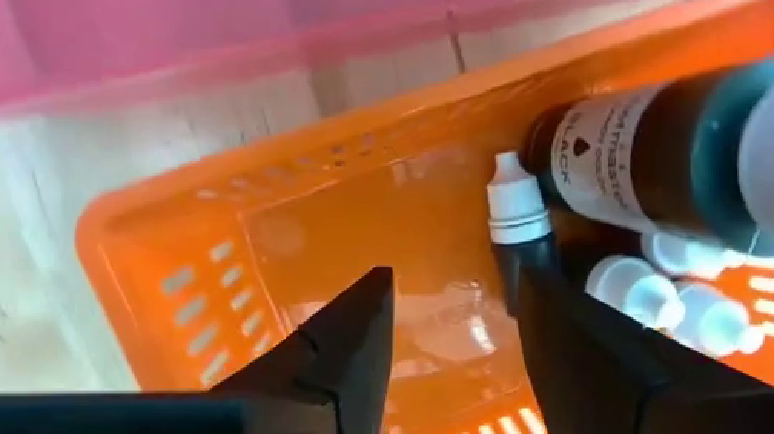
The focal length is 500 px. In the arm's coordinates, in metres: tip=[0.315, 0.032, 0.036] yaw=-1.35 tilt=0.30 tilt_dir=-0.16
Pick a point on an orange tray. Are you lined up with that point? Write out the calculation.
Orange tray: at (160, 266)
Going straight down, the gripper lands at: (435, 256)
Gap right in the image ≈ -0.063 m
Gap up in the image ≈ 0.007 m
Image right, in the arm's axes = (cos(yaw), sin(yaw)) = (cos(-1.35), sin(-1.35)) = (0.219, -0.976)
Image up, in the arm's axes = (-sin(yaw), cos(yaw)) = (0.976, 0.219)
Move = gap right × image right + gap up × image up = -0.063 × (0.219, -0.976) + 0.007 × (0.976, 0.219) = (-0.007, 0.063) m
Target = tip + move = (0.315, 0.032) + (-0.007, 0.063) = (0.308, 0.095) m
Distance to move = √((-0.007)² + 0.063²) = 0.063 m
Lined up (within 0.02 m)? 0.063 ≥ 0.02, so no
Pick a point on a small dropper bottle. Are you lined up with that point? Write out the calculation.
Small dropper bottle: at (518, 233)
Going straight down, the gripper lands at: (435, 256)
Gap right in the image ≈ 0.021 m
Gap up in the image ≈ 0.009 m
Image right, in the arm's axes = (cos(yaw), sin(yaw)) = (cos(-1.35), sin(-1.35)) = (0.219, -0.976)
Image up, in the arm's axes = (-sin(yaw), cos(yaw)) = (0.976, 0.219)
Move = gap right × image right + gap up × image up = 0.021 × (0.219, -0.976) + 0.009 × (0.976, 0.219) = (0.013, -0.019) m
Target = tip + move = (0.315, 0.032) + (0.013, -0.019) = (0.328, 0.013) m
Distance to move = √(0.013² + (-0.019)²) = 0.023 m
Lined up (within 0.02 m)? 0.023 ≥ 0.02, so no
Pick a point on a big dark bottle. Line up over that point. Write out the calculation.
Big dark bottle: at (651, 164)
Going straight down, the gripper lands at: (435, 256)
Gap right in the image ≈ 0.031 m
Gap up in the image ≈ 0.028 m
Image right, in the arm's axes = (cos(yaw), sin(yaw)) = (cos(-1.35), sin(-1.35)) = (0.219, -0.976)
Image up, in the arm's axes = (-sin(yaw), cos(yaw)) = (0.976, 0.219)
Move = gap right × image right + gap up × image up = 0.031 × (0.219, -0.976) + 0.028 × (0.976, 0.219) = (0.034, -0.024) m
Target = tip + move = (0.315, 0.032) + (0.034, -0.024) = (0.349, 0.008) m
Distance to move = √(0.034² + (-0.024)²) = 0.042 m
Already lined up (within 0.02 m)? 0.042 ≥ 0.02, so no
